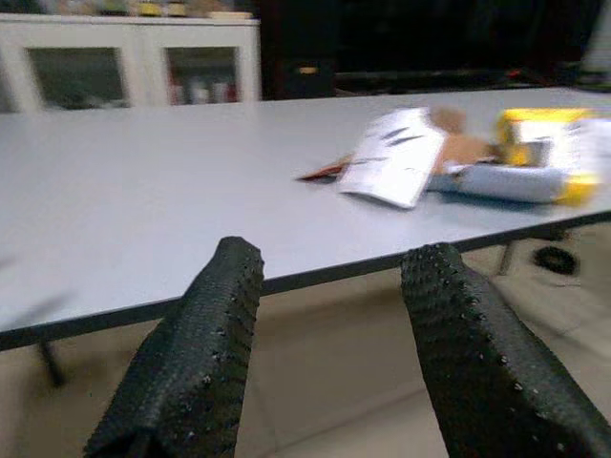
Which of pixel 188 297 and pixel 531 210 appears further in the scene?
pixel 531 210

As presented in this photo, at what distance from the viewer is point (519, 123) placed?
525mm

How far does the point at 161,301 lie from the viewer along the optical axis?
27.3cm

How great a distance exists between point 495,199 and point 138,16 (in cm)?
128.6

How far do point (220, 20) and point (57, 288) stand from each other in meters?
1.136

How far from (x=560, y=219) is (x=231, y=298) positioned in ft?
1.420

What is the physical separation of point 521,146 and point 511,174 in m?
0.062

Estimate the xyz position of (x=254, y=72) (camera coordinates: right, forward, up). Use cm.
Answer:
(-17.5, 128.9, 50.7)

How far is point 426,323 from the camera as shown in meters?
0.089

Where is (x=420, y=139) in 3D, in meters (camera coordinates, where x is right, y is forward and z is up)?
(0.123, 0.422, 0.092)

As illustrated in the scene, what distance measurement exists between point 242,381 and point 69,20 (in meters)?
1.286

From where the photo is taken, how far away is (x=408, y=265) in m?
0.105

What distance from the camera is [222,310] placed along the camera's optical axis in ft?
0.227

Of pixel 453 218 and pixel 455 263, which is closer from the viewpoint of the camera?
pixel 455 263

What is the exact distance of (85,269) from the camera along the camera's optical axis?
0.304 metres

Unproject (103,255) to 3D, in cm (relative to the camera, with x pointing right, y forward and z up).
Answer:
(-17.0, 32.2, -2.6)

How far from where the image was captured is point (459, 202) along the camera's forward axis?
0.433 m

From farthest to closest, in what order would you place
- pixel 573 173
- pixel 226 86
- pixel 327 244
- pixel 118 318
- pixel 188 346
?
pixel 226 86, pixel 573 173, pixel 327 244, pixel 118 318, pixel 188 346

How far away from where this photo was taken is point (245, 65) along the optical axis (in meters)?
1.271

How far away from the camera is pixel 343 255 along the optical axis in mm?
331

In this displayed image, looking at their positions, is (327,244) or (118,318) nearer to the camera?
(118,318)

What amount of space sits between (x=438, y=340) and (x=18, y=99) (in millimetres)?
1351

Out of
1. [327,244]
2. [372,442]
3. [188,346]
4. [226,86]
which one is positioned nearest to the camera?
[188,346]
